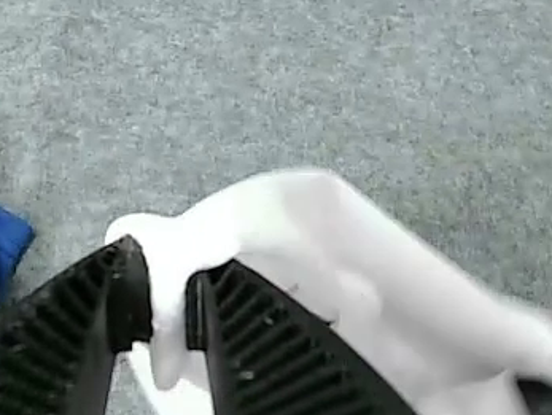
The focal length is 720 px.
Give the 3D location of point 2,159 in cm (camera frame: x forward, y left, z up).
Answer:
(40.3, 15.8, 2.7)

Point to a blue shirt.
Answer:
(5, 234)

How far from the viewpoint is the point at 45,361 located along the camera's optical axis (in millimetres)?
97

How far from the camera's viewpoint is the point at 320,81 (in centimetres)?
42.8

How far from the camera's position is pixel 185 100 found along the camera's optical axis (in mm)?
421

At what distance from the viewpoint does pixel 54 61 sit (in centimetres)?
42.7

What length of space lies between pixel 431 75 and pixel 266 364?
358 mm

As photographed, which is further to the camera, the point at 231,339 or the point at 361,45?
the point at 361,45

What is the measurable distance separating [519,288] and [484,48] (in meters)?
0.143

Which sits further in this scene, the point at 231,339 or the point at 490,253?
the point at 490,253

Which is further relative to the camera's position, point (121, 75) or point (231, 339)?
point (121, 75)

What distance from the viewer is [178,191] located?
1.316ft

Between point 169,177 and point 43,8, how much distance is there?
0.145m

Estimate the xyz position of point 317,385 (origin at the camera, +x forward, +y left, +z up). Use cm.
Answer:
(9.8, -0.5, -2.3)

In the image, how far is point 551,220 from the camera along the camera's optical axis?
1.327 feet

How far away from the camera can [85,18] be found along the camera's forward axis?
1.438 feet

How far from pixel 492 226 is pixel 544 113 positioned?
7.7 centimetres

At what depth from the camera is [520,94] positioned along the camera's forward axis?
0.430 metres
